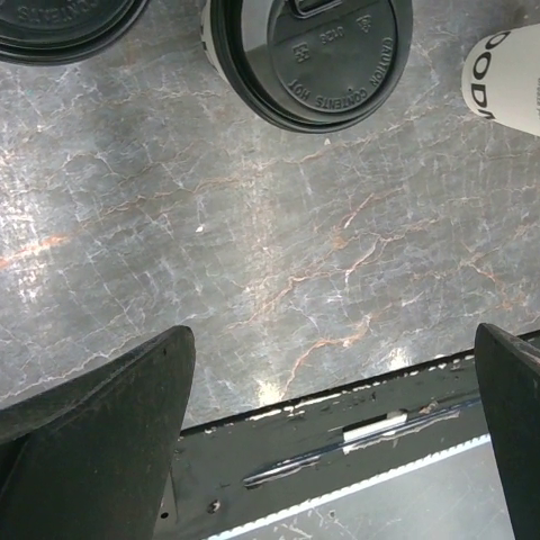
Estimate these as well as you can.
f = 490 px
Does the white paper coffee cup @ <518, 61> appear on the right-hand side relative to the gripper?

yes

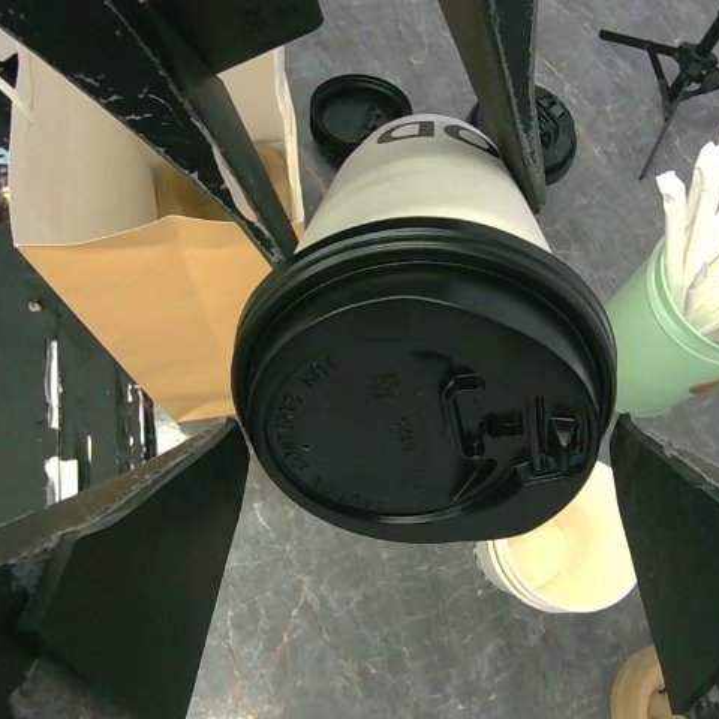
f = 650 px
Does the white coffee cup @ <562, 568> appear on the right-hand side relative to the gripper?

yes

